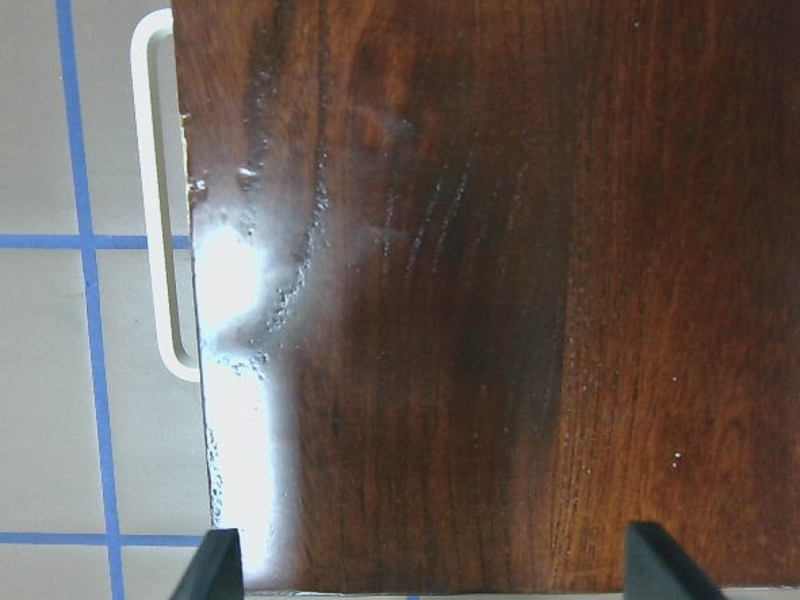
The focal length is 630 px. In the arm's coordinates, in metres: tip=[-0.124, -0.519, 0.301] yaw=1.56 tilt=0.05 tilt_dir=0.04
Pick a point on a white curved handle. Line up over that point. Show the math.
White curved handle: pixel (154, 26)
Spot straight below the gripper: (411, 415)
Gap right in the picture ≈ -0.106 m
Gap up in the picture ≈ 0.164 m
Picture right, in the arm's axes = (cos(yaw), sin(yaw)) = (cos(1.56), sin(1.56)) = (0.011, 1.000)
Picture up, in the arm's axes = (-sin(yaw), cos(yaw)) = (-1.000, 0.011)
Move = gap right × picture right + gap up × picture up = -0.106 × (0.011, 1.000) + 0.164 × (-1.000, 0.011) = (-0.165, -0.104) m
New position = tip + move = (-0.124, -0.519) + (-0.165, -0.104) = (-0.289, -0.623) m
Distance to move = √((-0.165)² + (-0.104)²) = 0.195 m
Lined up before moving (within 0.02 m)? 0.195 ≥ 0.02, so no
